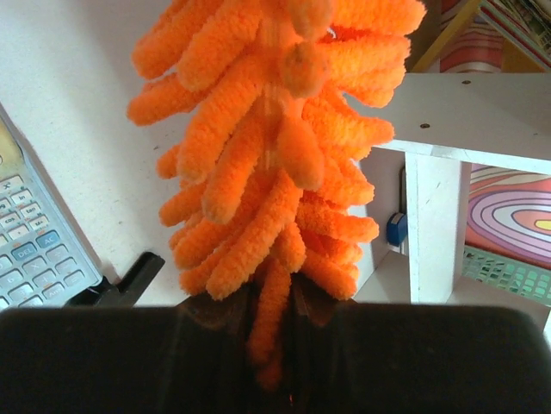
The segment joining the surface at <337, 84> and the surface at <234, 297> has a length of six centimetres.
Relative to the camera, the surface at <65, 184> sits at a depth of twenty-one centimetres.
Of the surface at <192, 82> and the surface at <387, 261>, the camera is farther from the surface at <387, 261>.
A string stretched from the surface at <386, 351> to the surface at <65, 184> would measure twenty-three centimetres.
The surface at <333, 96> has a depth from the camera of nine centimetres.
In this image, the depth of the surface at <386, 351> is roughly four centimetres.
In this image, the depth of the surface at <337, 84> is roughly nine centimetres.
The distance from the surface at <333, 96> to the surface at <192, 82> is four centimetres.
